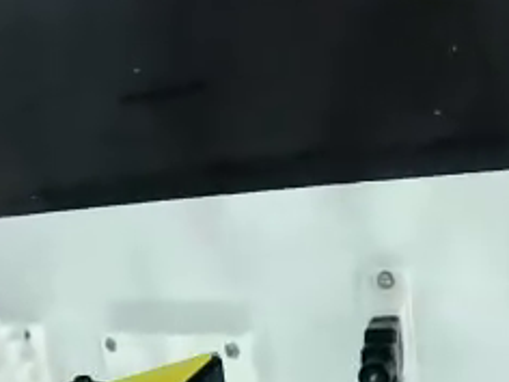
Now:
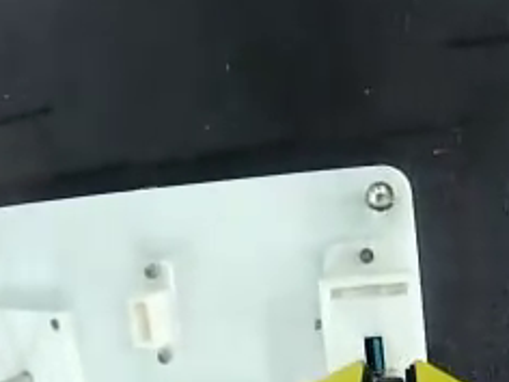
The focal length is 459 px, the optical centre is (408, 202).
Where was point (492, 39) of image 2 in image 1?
out of view
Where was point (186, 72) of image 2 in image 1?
[404, 51]
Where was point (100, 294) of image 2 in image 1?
[298, 309]
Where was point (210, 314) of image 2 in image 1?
[454, 324]
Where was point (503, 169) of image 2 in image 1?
out of view
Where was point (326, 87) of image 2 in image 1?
out of view
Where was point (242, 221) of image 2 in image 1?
[497, 217]
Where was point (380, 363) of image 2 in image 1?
out of view
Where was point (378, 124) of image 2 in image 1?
out of view
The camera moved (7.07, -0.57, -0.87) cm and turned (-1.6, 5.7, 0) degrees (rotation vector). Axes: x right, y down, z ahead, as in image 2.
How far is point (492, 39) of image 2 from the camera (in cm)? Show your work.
Match in image 1: out of view, so can't triangulate
Depth by eye ~ 16.9 cm
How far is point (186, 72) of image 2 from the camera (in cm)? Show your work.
Match in image 1: (404, 51)
Lens distortion: too large to triangulate
Depth by eye ~ 16.0 cm
